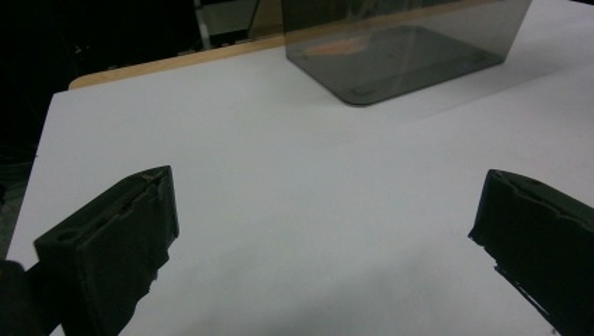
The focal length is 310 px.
Q1. What is the depth value of the spot at x=447, y=319 (centimetres)? Tell me briefly.
A1. It's 14.5cm away.

Q2. Work out how far the spot at x=251, y=279 is from the camera's viewpoint. I need it in centimetres. Tell me briefly.
A2. 16.5cm from the camera.

Q3. Can you tell how far the spot at x=457, y=308 is from the camera (centimetres)? Tell me briefly.
A3. I'd say 14.9cm.

Q4. Tell me which of the spot at x=27, y=245 and the spot at x=118, y=171 sits nearer to the lens. Tell me briefly.
A4. That's the spot at x=27, y=245.

Q5. How far back from the lens is the spot at x=385, y=275 (centimetres)? Tell me briefly.
A5. 16.4cm from the camera.

Q6. distance the spot at x=251, y=279 and the spot at x=385, y=275
I need it in centimetres. Tell me briefly.
A6. It comes to 7.3cm.

